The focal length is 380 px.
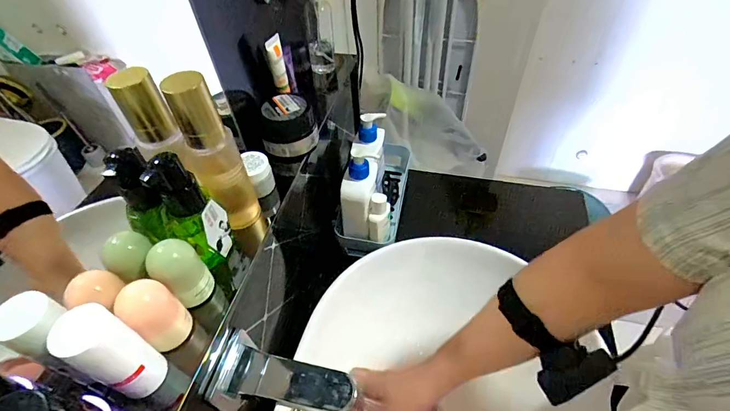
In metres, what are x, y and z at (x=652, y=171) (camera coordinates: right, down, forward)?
(1.478, -0.176, 1.933)

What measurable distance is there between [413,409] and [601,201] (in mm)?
1911

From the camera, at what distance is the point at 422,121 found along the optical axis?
107.7 cm

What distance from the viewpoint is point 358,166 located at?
0.559m

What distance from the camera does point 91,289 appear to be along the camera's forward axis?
0.920 ft

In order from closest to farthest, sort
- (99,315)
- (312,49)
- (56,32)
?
1. (99,315)
2. (312,49)
3. (56,32)

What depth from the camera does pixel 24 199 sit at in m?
0.525

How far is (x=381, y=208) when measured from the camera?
0.583 m

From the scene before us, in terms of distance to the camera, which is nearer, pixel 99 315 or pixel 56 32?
pixel 99 315

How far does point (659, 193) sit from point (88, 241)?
0.840 meters

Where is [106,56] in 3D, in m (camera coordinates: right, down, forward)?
(-1.472, -0.851, 2.142)

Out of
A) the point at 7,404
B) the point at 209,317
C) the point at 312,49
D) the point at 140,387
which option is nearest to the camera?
the point at 7,404

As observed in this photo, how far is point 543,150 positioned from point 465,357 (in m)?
1.754

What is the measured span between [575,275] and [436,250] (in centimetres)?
27.9

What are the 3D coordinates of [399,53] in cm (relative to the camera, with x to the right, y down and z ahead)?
(11.8, -51.6, 127.7)

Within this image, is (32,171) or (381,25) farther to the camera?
(32,171)

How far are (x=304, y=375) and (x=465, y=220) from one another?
0.565 m

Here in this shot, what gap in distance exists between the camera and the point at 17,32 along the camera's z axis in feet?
6.681

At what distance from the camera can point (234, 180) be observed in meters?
0.352

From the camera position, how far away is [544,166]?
203.1cm

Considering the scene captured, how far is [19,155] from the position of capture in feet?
6.230

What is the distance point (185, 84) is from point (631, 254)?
1.238 feet

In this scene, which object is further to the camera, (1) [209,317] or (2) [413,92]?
(2) [413,92]
